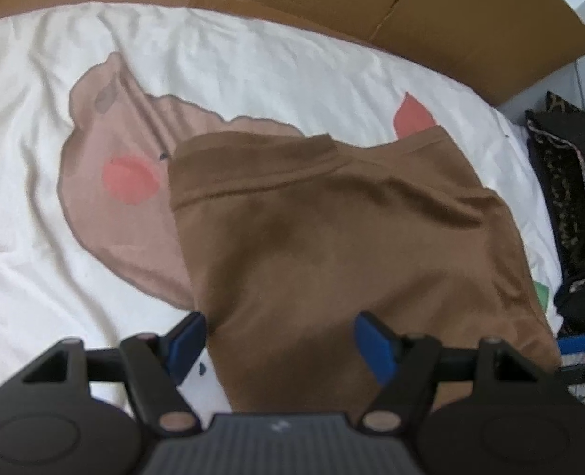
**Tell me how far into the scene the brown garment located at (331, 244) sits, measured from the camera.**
8.5 inches

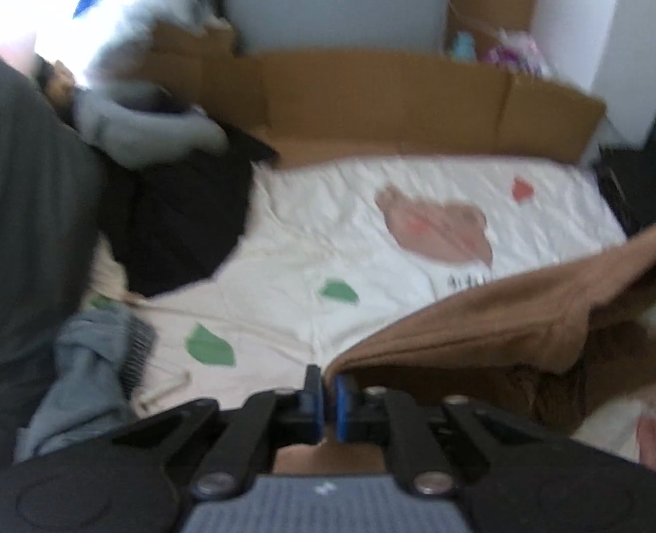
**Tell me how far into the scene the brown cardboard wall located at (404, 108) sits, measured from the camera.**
28.3 inches

